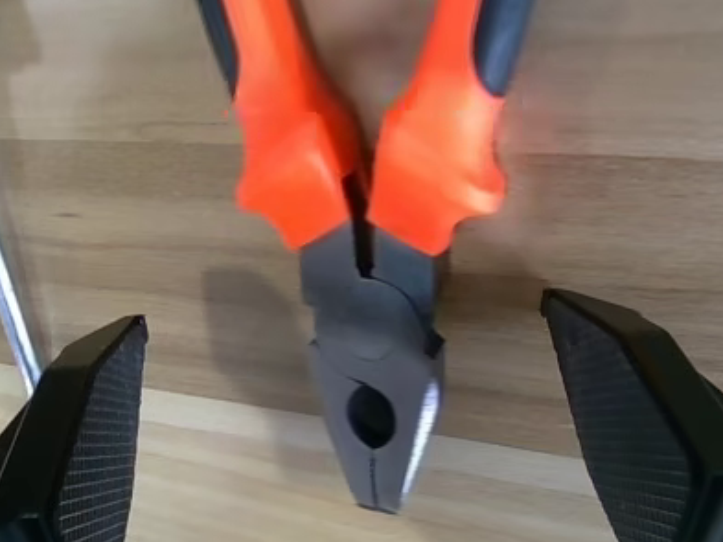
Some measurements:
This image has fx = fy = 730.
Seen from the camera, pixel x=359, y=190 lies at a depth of 130 millimetres.
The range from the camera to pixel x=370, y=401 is 143 millimetres.
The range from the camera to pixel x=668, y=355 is 101 millimetres.
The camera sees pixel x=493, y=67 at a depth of 108 millimetres.
